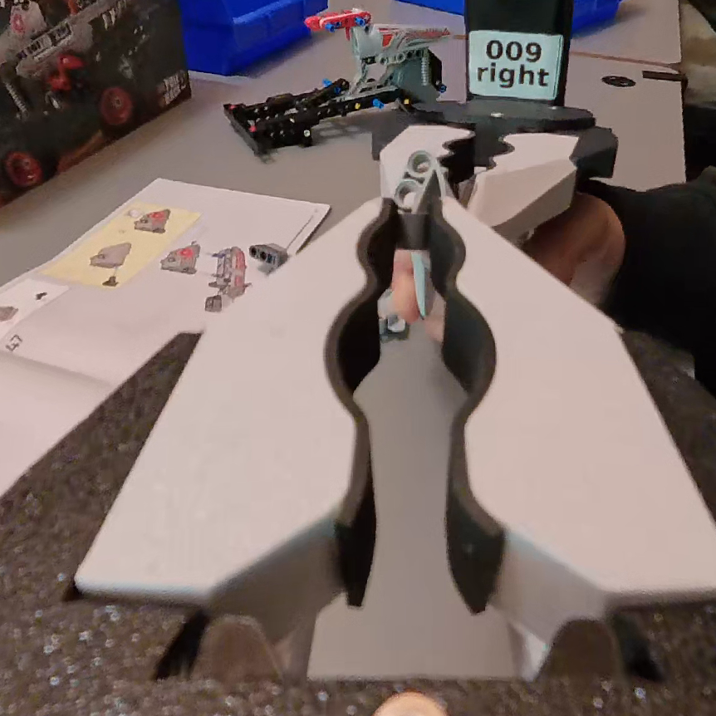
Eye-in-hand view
Operator: At what distance from the camera does pixel 432,291 appear? Answer in centimetres. Just the number.
Robot: 18.1
Operator: Quick one: depth of pixel 650,196? Answer in centimetres. Just the number.
Robot: 30.4
Operator: Compare the depth of pixel 38,512 and pixel 33,339. Which is farther?
Robot: pixel 33,339
